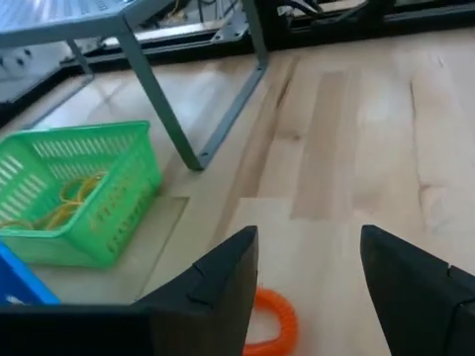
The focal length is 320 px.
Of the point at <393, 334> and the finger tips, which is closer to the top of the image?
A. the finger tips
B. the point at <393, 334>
A
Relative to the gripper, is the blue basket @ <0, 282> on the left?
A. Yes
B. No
A
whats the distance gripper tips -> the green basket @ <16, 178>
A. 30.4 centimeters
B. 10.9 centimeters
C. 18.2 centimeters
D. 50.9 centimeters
A
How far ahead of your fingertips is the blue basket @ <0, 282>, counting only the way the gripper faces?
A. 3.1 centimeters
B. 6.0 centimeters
B
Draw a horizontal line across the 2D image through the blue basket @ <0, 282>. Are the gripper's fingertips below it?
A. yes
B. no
B
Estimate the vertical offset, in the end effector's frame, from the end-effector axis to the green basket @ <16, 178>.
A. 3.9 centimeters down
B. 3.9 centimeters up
A
